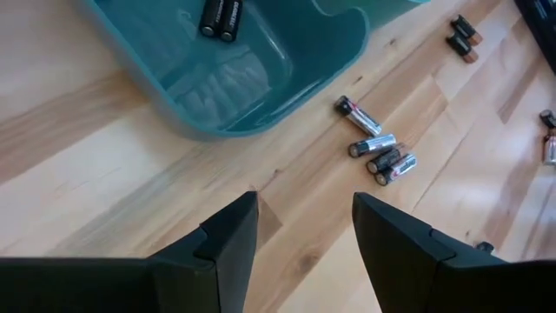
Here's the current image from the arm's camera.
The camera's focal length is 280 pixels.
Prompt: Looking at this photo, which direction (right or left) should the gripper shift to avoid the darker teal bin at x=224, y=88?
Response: right

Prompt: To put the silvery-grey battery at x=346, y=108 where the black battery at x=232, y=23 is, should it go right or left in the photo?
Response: left

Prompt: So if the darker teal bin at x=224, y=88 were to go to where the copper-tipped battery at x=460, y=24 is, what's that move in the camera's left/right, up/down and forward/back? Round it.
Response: 11in right, then 5in up, then 6in forward

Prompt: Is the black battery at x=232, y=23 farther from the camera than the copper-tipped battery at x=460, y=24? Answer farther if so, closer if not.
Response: closer

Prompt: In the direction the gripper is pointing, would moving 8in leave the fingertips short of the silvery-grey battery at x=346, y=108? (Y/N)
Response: N

